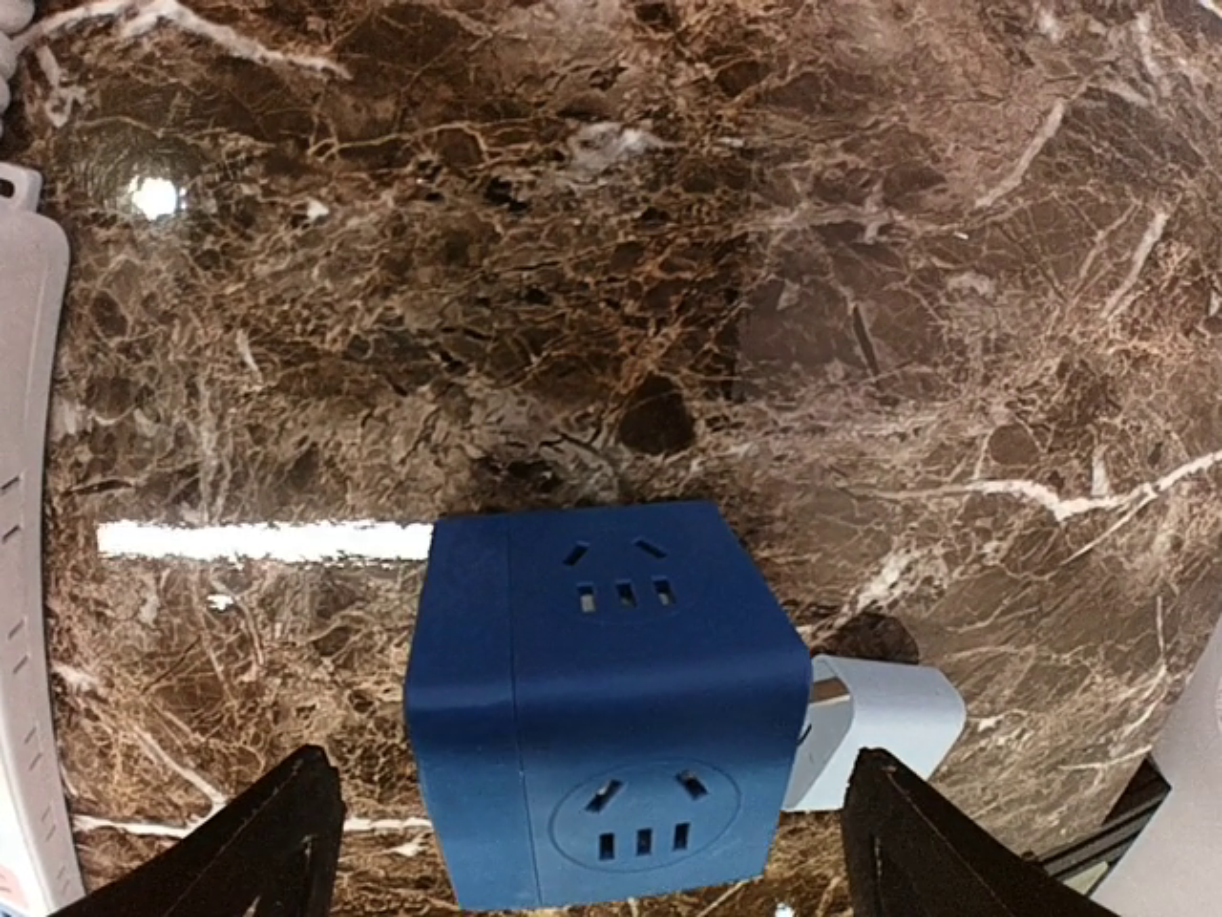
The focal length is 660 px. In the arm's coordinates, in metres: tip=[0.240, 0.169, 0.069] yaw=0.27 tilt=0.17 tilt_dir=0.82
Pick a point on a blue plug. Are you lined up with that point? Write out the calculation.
Blue plug: at (608, 673)
Going straight down, the gripper lands at: (595, 791)
Gap right in the image ≈ 0.002 m
Gap up in the image ≈ 0.021 m
Image right, in the arm's axes = (cos(yaw), sin(yaw)) = (cos(0.27), sin(0.27)) = (0.964, 0.267)
Image up, in the arm's axes = (-sin(yaw), cos(yaw)) = (-0.267, 0.964)
Move = gap right × image right + gap up × image up = 0.002 × (0.964, 0.267) + 0.021 × (-0.267, 0.964) = (-0.004, 0.021) m
Goal = tip + move = (0.240, 0.169) + (-0.004, 0.021) = (0.236, 0.190) m
Distance to move = √((-0.004)² + 0.021²) = 0.021 m
Lined up (within 0.02 m)? 0.021 ≥ 0.02, so no
